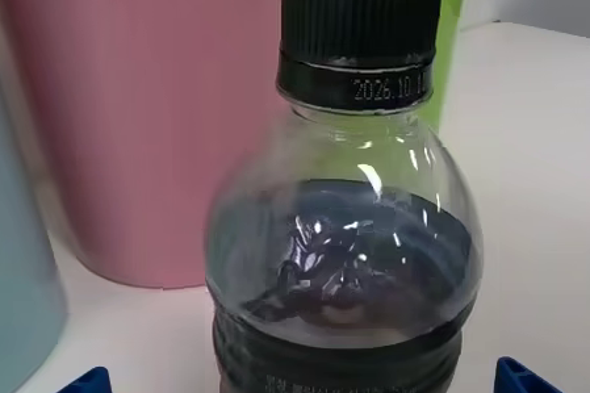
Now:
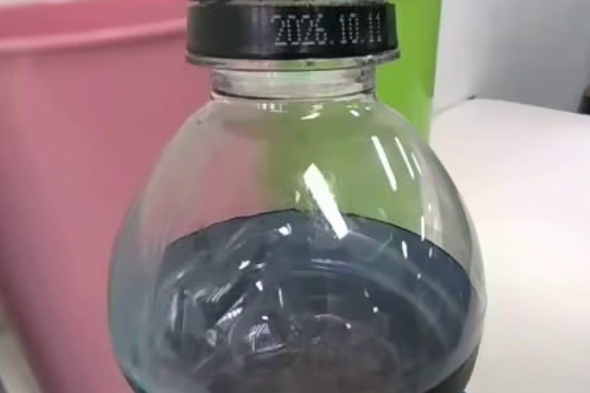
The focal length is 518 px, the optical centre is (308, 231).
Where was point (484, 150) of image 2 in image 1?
[507, 65]
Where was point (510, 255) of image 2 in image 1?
[528, 152]
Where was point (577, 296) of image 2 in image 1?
out of view
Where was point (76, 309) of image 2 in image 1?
[112, 110]
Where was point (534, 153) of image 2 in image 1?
[558, 70]
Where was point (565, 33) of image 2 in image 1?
out of view
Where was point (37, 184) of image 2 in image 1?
out of view
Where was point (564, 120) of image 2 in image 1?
out of view
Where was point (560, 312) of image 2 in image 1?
[574, 199]
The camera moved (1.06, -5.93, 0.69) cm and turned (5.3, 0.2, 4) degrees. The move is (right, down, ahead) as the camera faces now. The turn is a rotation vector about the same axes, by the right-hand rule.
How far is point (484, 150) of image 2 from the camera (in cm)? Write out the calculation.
In image 1: (507, 65)
Lens distortion: small
With the camera's turn undone = (507, 65) rotated by (-5.3, -0.2, -4) degrees = (490, 104)
Shift in y = 104 - 150 = -46 px
Pixels from centre = 104 - 231 = -127 px
Depth = (focal length · move down - pixels from centre · move ahead) / shift = (518 · (-5.93) - (-127) · 0.69) / (-46) = (-3071.74 - (-87.63)) / (-46) = -2984.11 / (-46) = 64.9 cm
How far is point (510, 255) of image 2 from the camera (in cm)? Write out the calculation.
In image 1: (528, 152)
Lens distortion: small
With the camera's turn undone = (528, 152) rotated by (-5.3, -0.2, -4) degrees = (519, 186)
Shift in y = 186 - 255 = -69 px
Pixels from centre = 186 - 231 = -45 px
Depth = (focal length · move down - pixels from centre · move ahead) / shift = (518 · (-5.93) - (-45) · 0.69) / (-69) = (-3071.74 - (-31.05)) / (-69) = -3040.69 / (-69) = 44.1 cm
